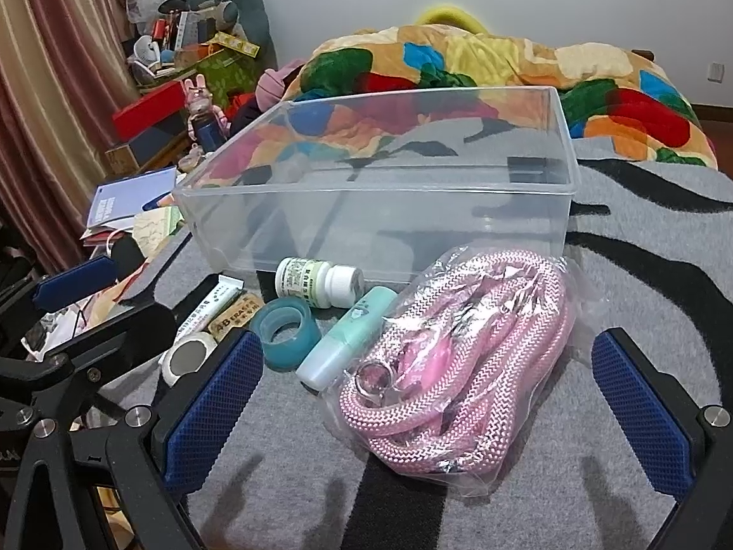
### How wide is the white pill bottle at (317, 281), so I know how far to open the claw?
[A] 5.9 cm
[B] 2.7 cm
B

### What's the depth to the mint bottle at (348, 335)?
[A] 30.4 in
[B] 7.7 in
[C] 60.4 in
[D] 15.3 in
B

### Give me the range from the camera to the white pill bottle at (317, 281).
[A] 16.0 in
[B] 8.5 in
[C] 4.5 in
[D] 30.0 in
B

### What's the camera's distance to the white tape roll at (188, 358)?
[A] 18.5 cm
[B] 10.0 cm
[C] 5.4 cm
A

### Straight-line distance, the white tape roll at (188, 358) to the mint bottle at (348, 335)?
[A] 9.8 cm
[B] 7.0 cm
A

